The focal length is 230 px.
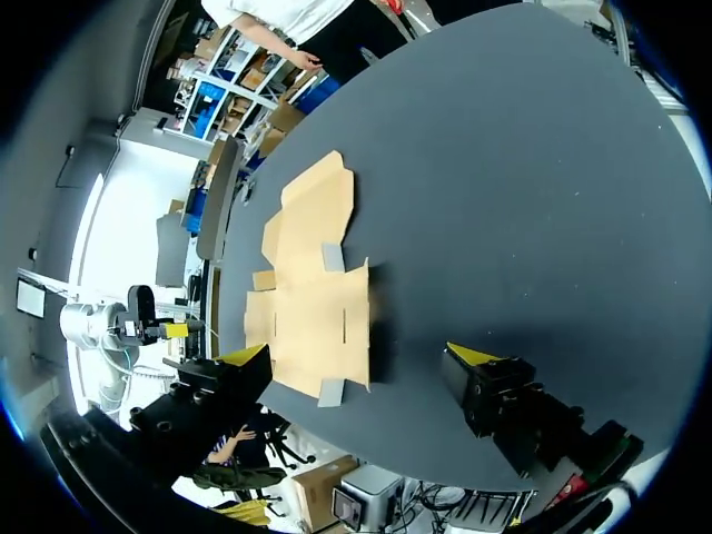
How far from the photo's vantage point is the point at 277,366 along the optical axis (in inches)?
15.29

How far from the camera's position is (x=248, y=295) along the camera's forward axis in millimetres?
459

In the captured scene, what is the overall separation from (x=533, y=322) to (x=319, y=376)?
27.7cm

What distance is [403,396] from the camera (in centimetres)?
21.5

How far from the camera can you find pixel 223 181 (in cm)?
185.1

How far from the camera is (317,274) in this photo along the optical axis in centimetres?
34.8

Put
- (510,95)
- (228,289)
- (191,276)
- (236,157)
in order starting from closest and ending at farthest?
(510,95) → (228,289) → (191,276) → (236,157)

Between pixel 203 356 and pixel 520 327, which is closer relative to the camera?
pixel 520 327

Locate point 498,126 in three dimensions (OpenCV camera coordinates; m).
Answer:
(0.150, -0.151, 0.184)

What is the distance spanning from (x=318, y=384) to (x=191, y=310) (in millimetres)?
1321

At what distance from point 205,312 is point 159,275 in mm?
1912

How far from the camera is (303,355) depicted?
0.343m

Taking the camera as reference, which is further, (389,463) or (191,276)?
(191,276)

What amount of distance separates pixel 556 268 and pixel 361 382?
0.776 ft

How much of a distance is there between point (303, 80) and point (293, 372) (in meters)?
2.755

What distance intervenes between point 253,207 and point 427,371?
64.7 cm

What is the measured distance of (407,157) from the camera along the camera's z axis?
265mm

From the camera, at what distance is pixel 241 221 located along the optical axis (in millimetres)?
697

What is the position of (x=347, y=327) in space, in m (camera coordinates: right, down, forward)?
(-0.014, 0.075, 0.287)

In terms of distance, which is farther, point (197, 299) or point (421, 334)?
point (197, 299)

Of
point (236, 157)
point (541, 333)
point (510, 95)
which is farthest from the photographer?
point (236, 157)

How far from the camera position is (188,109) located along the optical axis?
194.7cm

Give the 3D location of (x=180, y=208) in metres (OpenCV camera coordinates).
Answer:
(-2.589, -0.856, 2.612)
